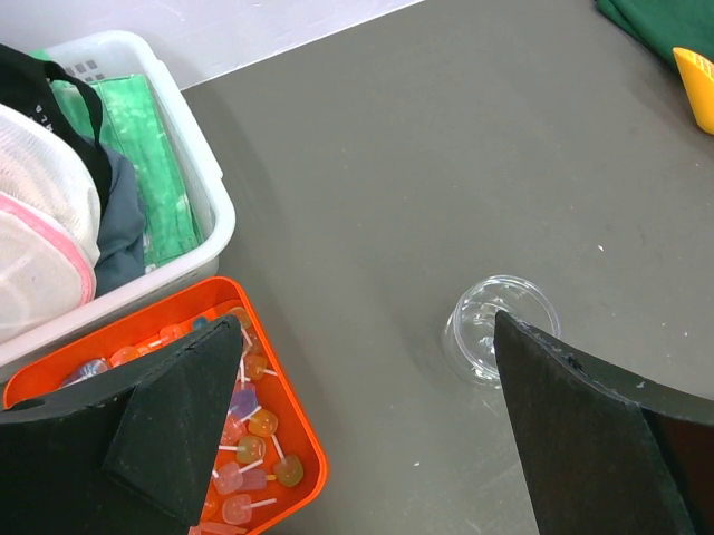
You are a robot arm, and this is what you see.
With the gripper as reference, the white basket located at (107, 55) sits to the left.
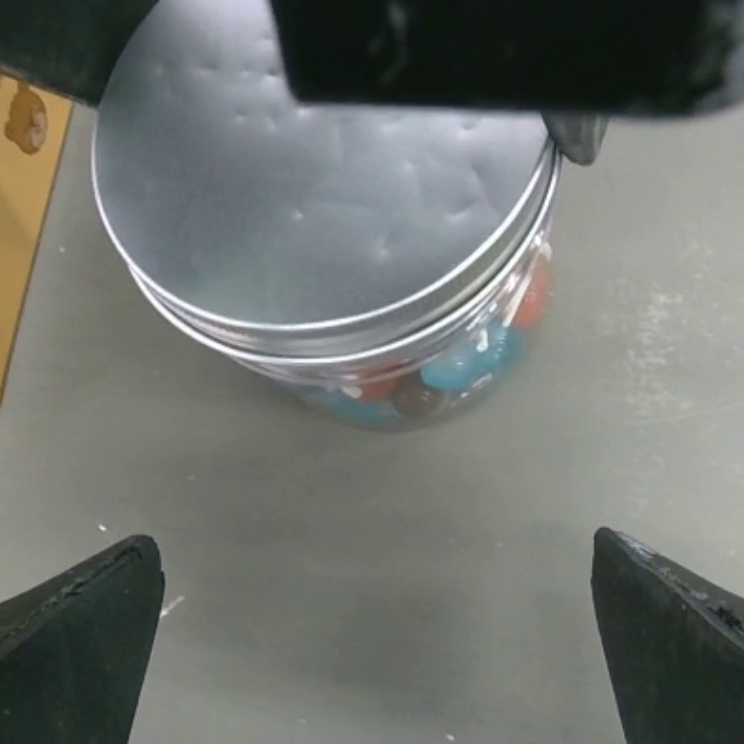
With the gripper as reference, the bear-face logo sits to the left.
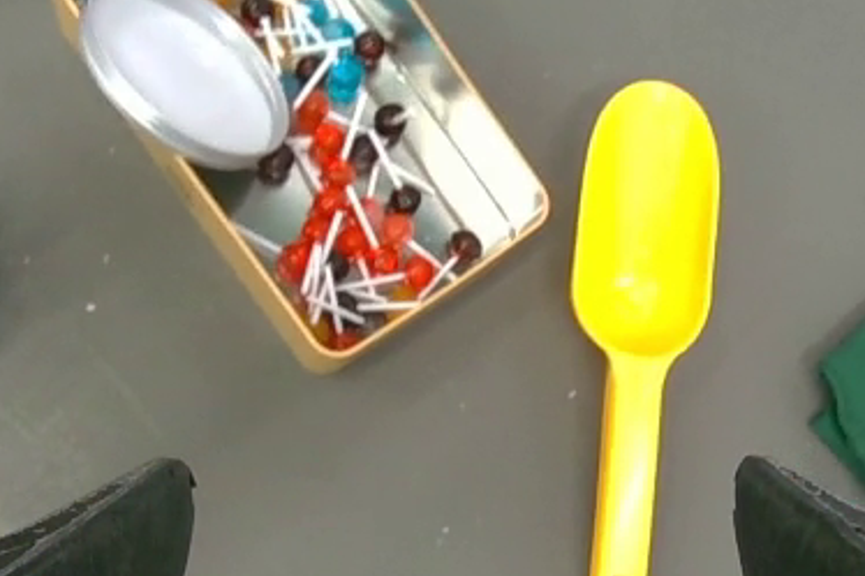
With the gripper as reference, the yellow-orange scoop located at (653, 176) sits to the right.
